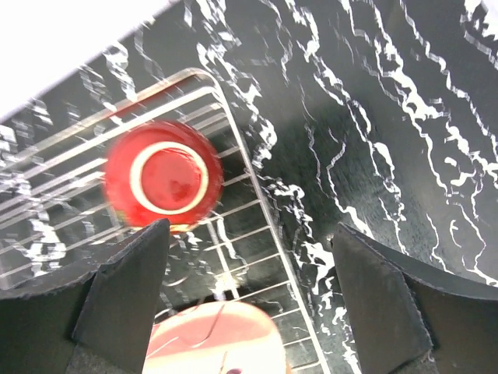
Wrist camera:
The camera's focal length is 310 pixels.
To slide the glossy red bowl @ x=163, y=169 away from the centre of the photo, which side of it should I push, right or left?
right
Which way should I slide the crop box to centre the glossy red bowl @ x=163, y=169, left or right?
left
